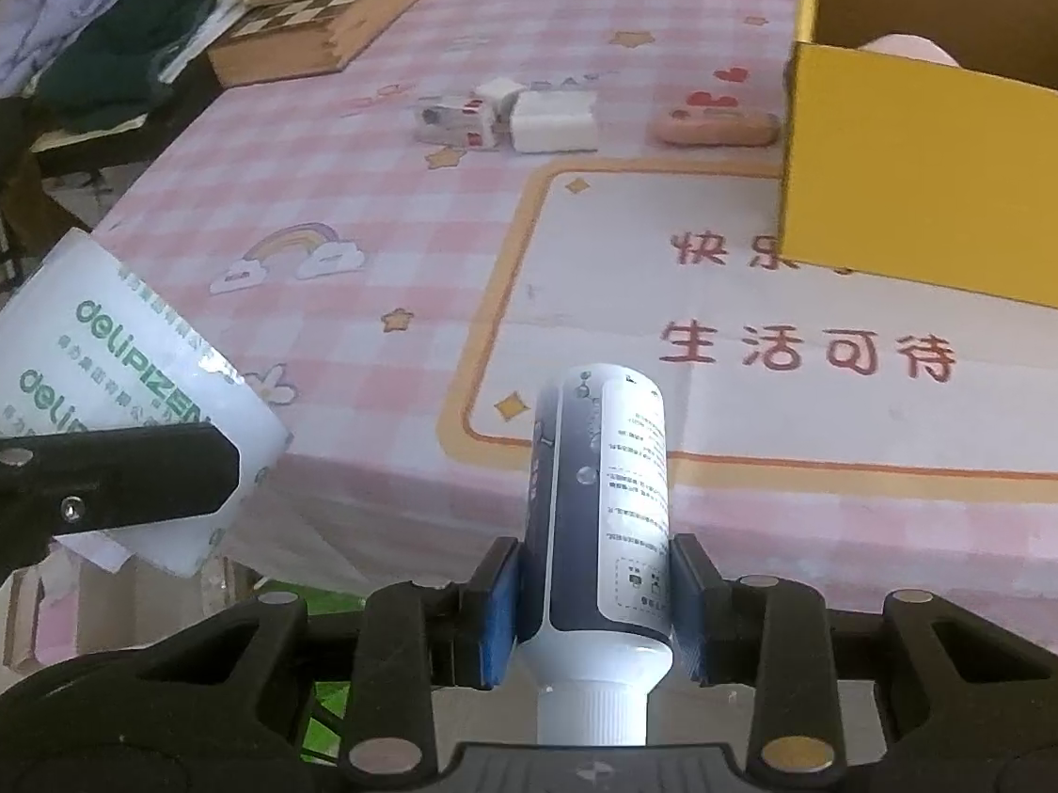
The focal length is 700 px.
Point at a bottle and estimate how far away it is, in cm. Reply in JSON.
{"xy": [595, 605], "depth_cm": 12.0}
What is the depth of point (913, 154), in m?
0.264
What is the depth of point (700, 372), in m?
0.298
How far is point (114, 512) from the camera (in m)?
0.102
